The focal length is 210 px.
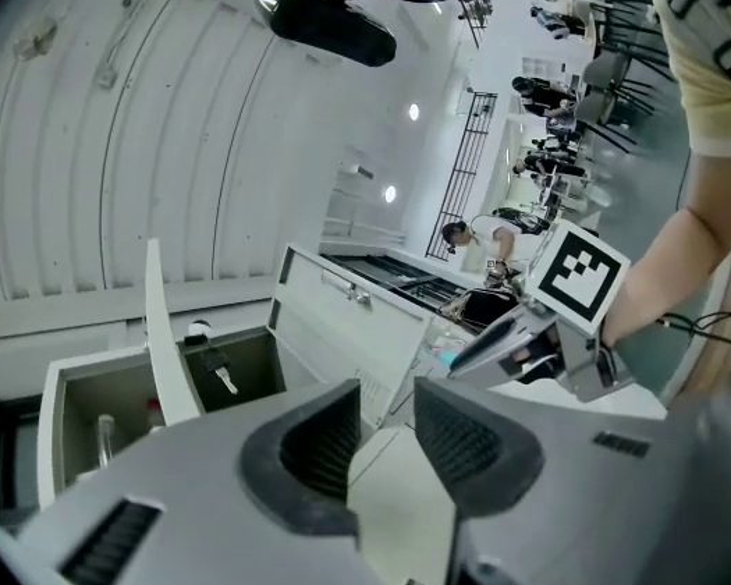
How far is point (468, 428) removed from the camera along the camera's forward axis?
67 millimetres

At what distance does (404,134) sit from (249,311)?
616.4 cm

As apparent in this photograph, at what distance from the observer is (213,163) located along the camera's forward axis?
3.459ft

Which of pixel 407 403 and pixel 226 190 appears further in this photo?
pixel 226 190

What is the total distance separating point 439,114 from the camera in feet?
17.799

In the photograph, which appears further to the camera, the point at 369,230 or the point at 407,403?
the point at 369,230

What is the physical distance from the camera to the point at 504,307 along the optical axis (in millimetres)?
2233

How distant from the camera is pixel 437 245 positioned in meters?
6.416

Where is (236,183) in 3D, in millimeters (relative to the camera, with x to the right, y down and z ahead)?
(-896, -720, 1222)

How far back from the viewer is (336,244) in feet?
15.446

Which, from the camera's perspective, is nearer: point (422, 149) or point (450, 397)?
point (450, 397)

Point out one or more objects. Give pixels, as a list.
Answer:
- open door (163, 334)

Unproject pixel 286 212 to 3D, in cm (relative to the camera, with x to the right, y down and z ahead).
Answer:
(-65.0, -63.5, 159.1)

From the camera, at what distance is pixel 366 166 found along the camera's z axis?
15.352 ft

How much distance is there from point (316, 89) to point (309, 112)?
0.193 metres

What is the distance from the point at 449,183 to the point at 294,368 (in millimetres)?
7092

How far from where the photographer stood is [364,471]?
0.292 m

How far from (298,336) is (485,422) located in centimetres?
52.4
